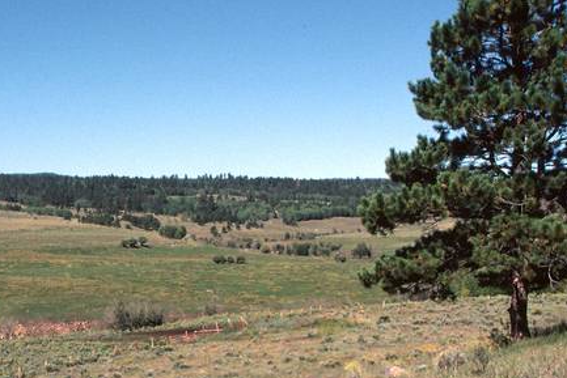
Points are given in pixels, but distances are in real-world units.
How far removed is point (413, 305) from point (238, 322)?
14.4 meters

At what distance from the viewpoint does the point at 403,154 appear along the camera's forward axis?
63.6 ft

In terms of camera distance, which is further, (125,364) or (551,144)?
(125,364)

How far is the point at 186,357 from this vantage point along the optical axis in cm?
3402

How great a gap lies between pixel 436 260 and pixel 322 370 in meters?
9.22

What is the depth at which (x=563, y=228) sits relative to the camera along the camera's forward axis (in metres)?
16.8

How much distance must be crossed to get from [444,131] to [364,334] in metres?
19.8

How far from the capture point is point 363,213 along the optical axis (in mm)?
18467

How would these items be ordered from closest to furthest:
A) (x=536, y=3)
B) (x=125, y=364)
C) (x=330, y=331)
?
1. (x=536, y=3)
2. (x=125, y=364)
3. (x=330, y=331)

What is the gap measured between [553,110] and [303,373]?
13.5 metres

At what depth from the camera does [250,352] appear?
111ft

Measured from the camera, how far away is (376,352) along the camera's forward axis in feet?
97.7

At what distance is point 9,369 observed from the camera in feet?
110

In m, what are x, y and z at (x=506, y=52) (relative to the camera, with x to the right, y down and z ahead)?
(5.98, -3.62, 19.58)

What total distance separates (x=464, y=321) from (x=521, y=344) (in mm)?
23010

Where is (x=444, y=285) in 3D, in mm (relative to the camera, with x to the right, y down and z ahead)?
(4497, 2874, 19055)

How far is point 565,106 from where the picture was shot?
1780 cm

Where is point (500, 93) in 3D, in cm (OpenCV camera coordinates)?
(534, -228, 1772)

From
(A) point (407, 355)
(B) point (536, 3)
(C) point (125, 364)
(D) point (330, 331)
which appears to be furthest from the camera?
(D) point (330, 331)

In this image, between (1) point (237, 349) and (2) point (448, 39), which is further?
(1) point (237, 349)

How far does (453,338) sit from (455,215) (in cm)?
1577

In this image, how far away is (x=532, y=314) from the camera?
3842cm
